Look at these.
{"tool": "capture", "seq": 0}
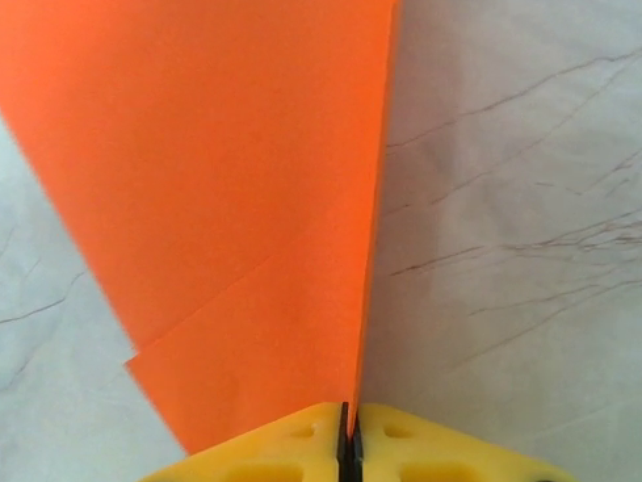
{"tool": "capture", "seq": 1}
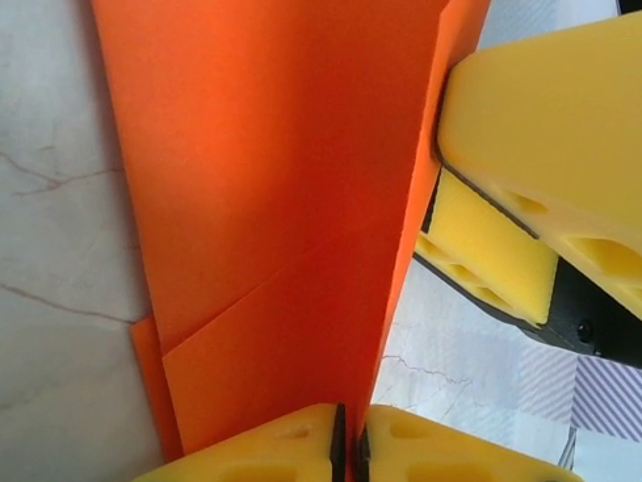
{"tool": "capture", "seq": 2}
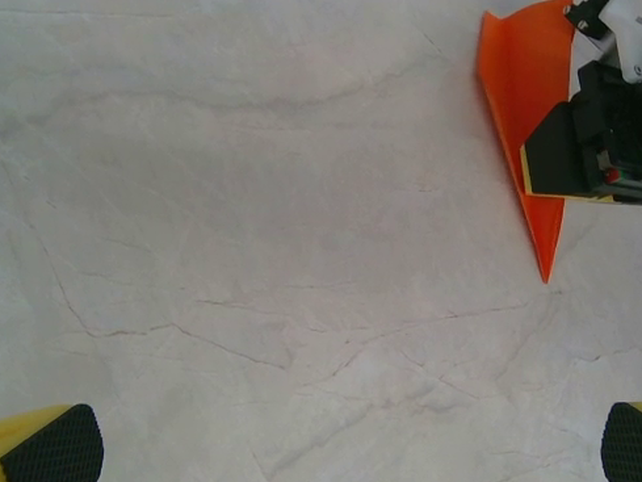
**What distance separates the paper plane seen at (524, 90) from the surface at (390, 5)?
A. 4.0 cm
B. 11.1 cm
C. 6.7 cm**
B

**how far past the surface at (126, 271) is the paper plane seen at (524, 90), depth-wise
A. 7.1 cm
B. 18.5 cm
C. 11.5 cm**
C

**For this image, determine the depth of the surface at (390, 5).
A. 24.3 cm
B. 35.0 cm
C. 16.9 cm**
B

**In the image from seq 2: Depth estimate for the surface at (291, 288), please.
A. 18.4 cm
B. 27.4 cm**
B

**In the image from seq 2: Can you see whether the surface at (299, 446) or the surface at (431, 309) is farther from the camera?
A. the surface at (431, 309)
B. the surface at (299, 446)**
A

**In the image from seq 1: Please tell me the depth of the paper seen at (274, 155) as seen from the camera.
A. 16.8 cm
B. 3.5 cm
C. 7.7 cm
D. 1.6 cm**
C

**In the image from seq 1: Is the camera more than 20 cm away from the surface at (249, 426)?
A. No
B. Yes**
A

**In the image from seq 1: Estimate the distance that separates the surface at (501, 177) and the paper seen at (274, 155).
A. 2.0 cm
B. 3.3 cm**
B

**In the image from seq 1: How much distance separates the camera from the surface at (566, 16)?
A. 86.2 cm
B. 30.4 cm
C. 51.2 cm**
B

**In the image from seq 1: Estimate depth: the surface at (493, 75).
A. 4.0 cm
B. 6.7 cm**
B

